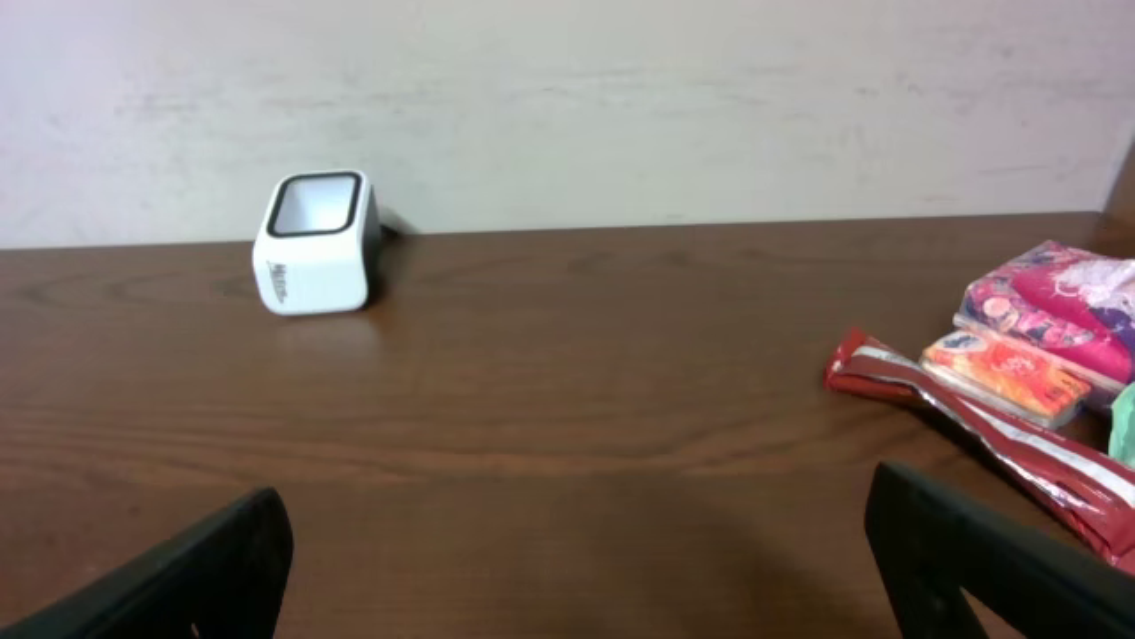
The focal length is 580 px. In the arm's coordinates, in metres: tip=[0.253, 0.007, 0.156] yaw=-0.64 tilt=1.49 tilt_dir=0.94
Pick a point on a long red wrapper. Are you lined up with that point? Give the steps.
Long red wrapper: at (1073, 478)
Going straight down, the gripper lands: below the image
Offset right in the image ≈ 0.241 m
Offset up in the image ≈ 0.138 m
Image right, in the arm's axes = (cos(yaw), sin(yaw)) = (cos(-0.64), sin(-0.64)) = (0.802, -0.597)
Image up, in the arm's axes = (-sin(yaw), cos(yaw)) = (0.597, 0.802)
Move = offset right · image right + offset up · image up = 0.241 · (0.802, -0.597) + 0.138 · (0.597, 0.802) = (0.276, -0.033) m
Target = tip + move = (0.253, 0.007) + (0.276, -0.033) = (0.529, -0.026) m
Distance to move = √(0.276² + (-0.033)²) = 0.278 m
Lined up (within 0.02 m)? 0.278 ≥ 0.02, so no
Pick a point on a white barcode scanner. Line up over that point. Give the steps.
White barcode scanner: at (316, 240)
Going straight down, the gripper lands: below the image
Offset right in the image ≈ -0.203 m
Offset up in the image ≈ 0.361 m
Image right, in the arm's axes = (cos(yaw), sin(yaw)) = (cos(-0.64), sin(-0.64)) = (0.802, -0.597)
Image up, in the arm's axes = (-sin(yaw), cos(yaw)) = (0.597, 0.802)
Move = offset right · image right + offset up · image up = -0.203 · (0.802, -0.597) + 0.361 · (0.597, 0.802) = (0.053, 0.411) m
Target = tip + move = (0.253, 0.007) + (0.053, 0.411) = (0.306, 0.418) m
Distance to move = √(0.053² + 0.411²) = 0.414 m
Lined up already (within 0.02 m)? 0.414 ≥ 0.02, so no
